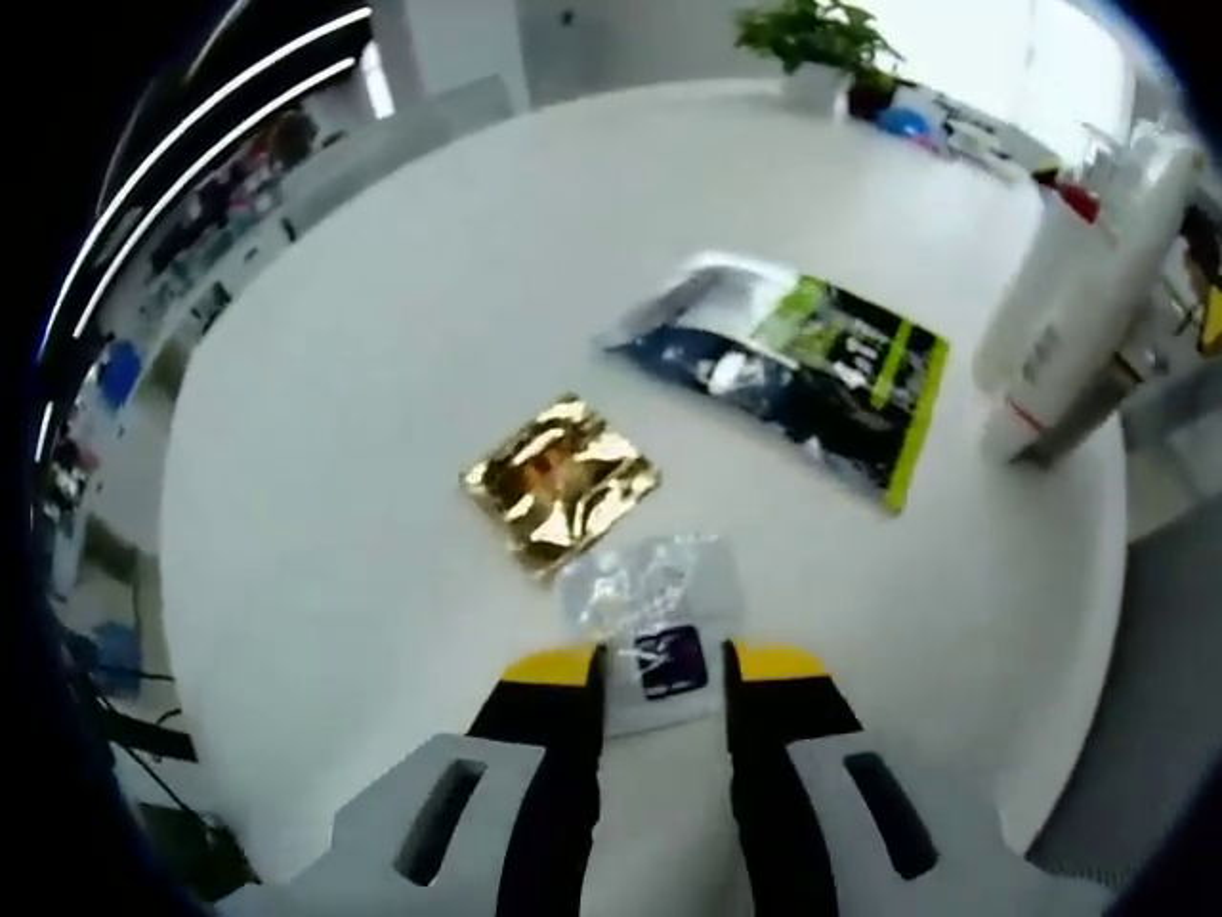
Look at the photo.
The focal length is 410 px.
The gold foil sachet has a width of 2.3 inches.
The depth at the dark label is 4.8 inches.
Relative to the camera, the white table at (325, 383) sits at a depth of 8.1 inches.
